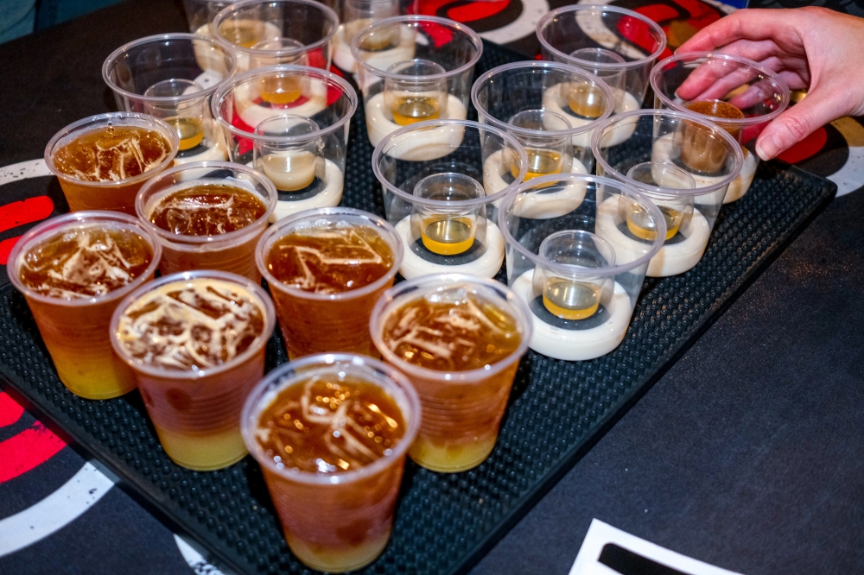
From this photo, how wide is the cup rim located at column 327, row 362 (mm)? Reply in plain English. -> The cup rim located at column 327, row 362 is approximately 76 mm in width.
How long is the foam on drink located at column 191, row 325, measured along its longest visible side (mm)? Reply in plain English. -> The longest measurement of the foam on drink located at column 191, row 325 is around 66 mm.
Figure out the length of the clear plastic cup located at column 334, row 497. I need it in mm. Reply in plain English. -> In real life, the clear plastic cup located at column 334, row 497 is about 92 mm long.
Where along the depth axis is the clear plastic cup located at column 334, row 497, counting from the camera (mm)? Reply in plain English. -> The clear plastic cup located at column 334, row 497 is at a depth of 502 mm.
